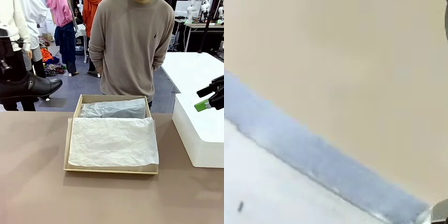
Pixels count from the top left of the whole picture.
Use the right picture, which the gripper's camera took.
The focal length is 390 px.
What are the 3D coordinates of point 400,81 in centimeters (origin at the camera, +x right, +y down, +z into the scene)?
(6.8, -3.2, 41.1)

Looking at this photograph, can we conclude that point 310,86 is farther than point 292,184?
No

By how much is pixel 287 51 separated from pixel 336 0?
8.0cm

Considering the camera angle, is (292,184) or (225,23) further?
(292,184)

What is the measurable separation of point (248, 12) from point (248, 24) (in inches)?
0.53

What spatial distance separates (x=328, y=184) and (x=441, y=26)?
140.7 centimetres

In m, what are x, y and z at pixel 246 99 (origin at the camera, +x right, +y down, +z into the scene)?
(-0.373, -0.045, 1.593)

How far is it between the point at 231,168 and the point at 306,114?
143.7 cm

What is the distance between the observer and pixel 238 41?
16.90 inches

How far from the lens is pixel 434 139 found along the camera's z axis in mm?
439

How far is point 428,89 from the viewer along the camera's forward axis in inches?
16.12

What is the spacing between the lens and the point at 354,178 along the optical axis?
166.3 centimetres

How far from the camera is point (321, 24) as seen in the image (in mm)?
398

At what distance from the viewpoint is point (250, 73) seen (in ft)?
1.46

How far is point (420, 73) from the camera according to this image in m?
0.40

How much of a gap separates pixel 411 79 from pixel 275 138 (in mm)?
1303

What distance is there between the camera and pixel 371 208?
5.665ft

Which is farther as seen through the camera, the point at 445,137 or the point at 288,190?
the point at 288,190

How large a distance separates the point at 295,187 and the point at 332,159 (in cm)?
25.6

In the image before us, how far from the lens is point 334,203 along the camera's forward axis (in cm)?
175.7

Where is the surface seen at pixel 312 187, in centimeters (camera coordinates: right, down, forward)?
(-11.1, 33.7, 173.7)
